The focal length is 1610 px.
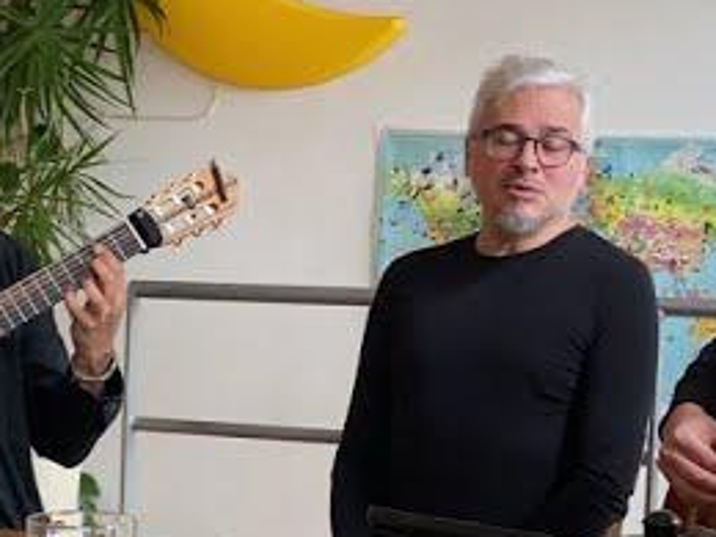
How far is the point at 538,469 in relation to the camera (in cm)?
262

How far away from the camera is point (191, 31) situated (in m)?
5.09

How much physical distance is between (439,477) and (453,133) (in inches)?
91.2

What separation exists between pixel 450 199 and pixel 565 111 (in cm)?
211

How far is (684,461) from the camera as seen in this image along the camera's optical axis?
2.38 meters

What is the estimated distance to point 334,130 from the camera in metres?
4.98

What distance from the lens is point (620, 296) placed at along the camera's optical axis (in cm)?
266

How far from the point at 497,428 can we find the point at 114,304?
0.74 m

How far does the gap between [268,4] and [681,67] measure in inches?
50.2

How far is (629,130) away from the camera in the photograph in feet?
15.2

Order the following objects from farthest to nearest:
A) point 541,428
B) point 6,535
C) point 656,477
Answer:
1. point 656,477
2. point 541,428
3. point 6,535

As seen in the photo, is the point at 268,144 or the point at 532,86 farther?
the point at 268,144

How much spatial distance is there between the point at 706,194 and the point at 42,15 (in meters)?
2.01

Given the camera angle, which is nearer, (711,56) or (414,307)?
(414,307)

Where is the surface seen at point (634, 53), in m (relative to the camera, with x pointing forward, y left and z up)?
(4.63, -0.79, 0.61)

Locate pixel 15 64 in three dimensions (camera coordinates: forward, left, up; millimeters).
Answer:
(4860, 1009, 598)

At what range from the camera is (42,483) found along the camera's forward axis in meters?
4.90

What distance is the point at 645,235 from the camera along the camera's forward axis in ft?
15.1

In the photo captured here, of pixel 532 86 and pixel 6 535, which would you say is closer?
pixel 6 535

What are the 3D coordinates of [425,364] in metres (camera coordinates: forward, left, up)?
(2.69, -0.11, -0.16)

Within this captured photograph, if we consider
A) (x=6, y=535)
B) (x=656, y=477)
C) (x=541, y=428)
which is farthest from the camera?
(x=656, y=477)

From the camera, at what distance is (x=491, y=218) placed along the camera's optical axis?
275 cm

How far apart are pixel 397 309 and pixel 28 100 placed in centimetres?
242
